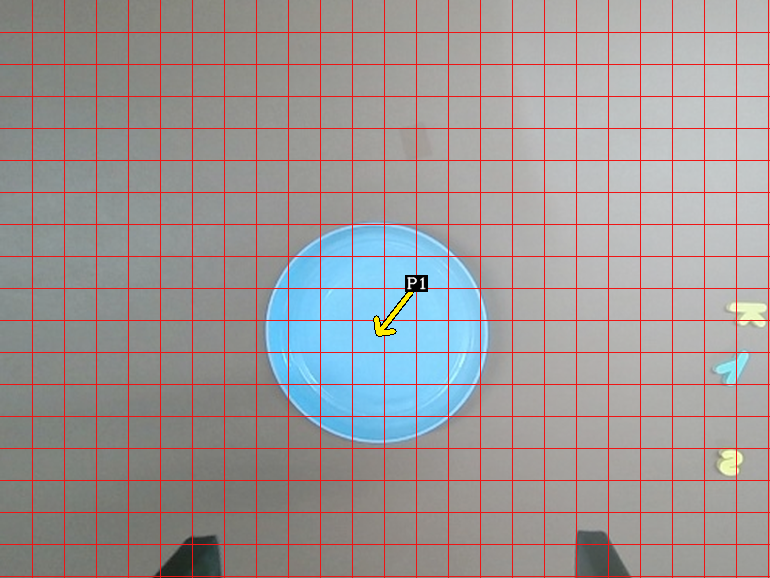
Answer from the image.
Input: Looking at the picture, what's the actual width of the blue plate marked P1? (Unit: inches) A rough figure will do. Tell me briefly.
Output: The width of the blue plate marked P1 is 8 inches.
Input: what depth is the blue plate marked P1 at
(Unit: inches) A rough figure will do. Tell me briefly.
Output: The blue plate marked P1 lies at roughly 22 inches from the camera.
